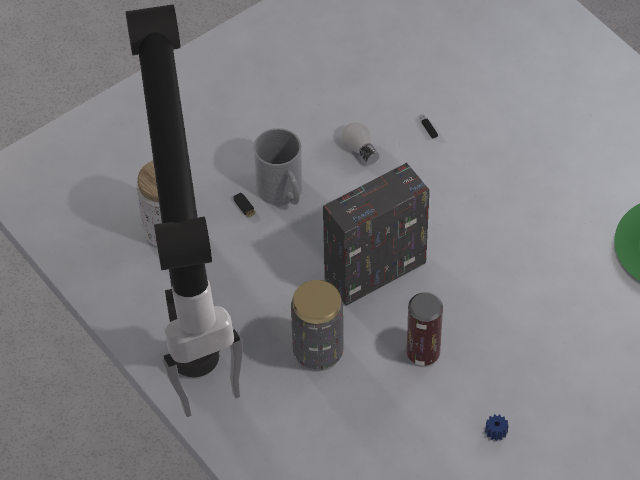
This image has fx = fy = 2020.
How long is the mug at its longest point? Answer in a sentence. It's 0.4 feet long.
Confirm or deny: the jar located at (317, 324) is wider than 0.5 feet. no
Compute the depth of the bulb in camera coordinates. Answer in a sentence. I'd say 11.1 feet.
